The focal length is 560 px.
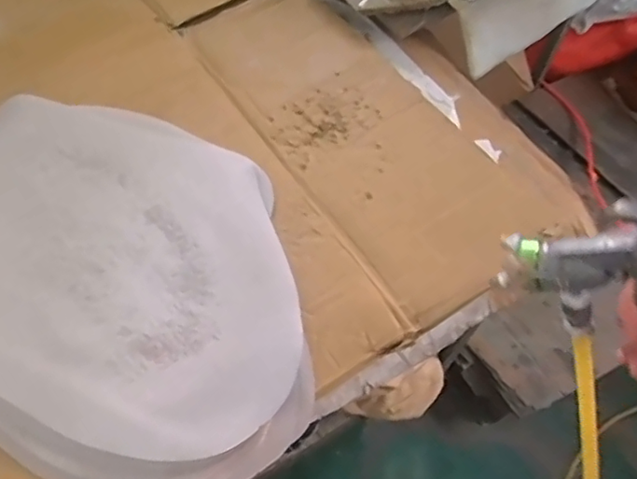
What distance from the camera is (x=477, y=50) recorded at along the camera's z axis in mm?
913

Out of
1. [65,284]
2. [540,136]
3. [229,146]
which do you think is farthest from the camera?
[540,136]

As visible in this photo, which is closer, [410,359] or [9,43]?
[410,359]

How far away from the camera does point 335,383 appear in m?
0.636

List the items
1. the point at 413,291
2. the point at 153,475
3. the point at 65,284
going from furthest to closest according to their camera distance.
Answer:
1. the point at 413,291
2. the point at 65,284
3. the point at 153,475

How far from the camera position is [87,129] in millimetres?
710

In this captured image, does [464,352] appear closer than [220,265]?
No

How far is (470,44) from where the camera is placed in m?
0.906

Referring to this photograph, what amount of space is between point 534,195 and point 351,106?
0.884 ft

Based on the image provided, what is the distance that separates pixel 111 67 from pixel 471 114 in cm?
53.4

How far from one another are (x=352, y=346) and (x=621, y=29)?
129.2cm

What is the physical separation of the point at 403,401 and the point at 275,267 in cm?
60.1

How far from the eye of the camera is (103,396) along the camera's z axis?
555 millimetres

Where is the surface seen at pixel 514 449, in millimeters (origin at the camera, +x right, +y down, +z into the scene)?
(404, 436, 1258)

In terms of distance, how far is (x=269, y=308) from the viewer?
0.617m

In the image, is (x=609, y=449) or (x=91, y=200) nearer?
(x=91, y=200)

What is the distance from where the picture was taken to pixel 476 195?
0.748 metres

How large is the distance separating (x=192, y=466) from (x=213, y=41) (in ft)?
2.038

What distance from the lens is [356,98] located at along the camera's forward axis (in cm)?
80.9

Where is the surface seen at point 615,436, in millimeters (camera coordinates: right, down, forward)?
(604, 402, 1260)

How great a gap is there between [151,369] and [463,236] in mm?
403

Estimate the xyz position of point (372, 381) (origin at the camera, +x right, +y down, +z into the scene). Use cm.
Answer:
(6.1, 16.5, 68.3)

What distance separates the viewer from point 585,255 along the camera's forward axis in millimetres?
306
